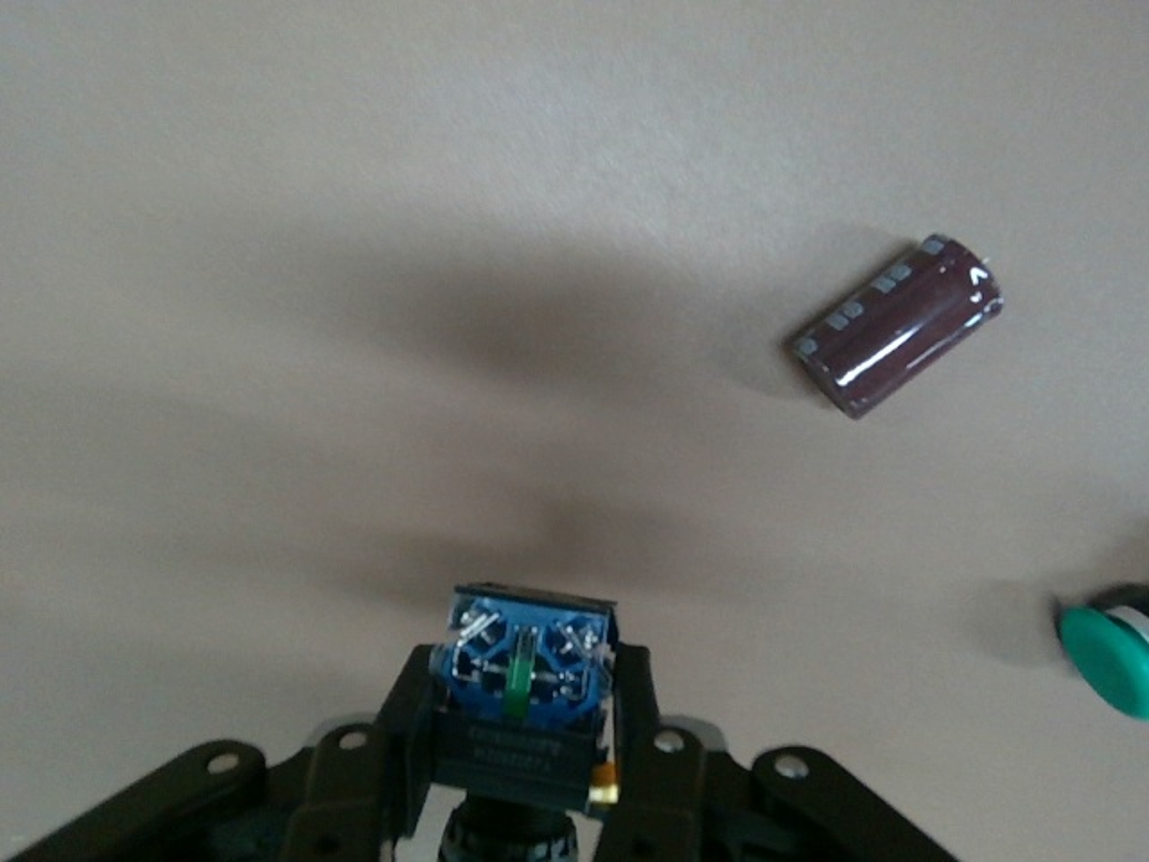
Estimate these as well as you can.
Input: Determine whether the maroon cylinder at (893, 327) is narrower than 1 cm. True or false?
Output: False
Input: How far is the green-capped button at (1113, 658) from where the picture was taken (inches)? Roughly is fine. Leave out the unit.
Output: 9
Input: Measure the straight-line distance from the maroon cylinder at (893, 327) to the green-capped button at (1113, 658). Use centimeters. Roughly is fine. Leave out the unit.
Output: 14
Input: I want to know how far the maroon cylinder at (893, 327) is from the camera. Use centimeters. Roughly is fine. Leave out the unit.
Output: 19
